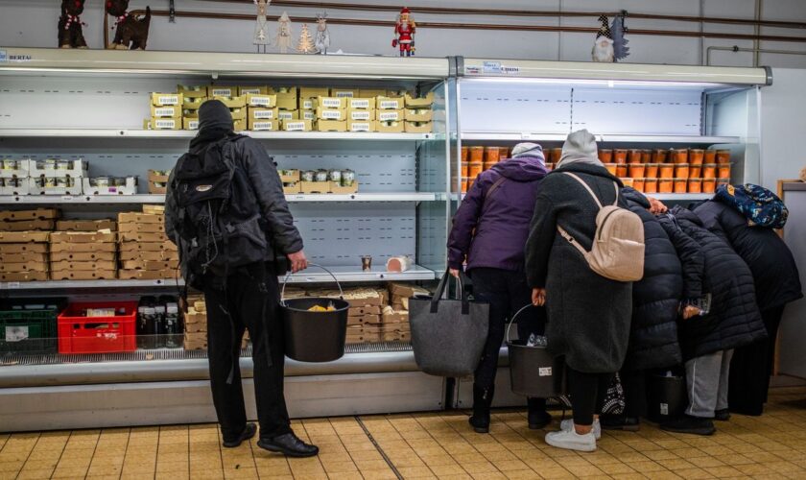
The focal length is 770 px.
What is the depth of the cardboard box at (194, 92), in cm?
477.3
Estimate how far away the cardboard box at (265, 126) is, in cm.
480.9
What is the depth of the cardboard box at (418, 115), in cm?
497.3
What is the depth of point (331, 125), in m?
4.891
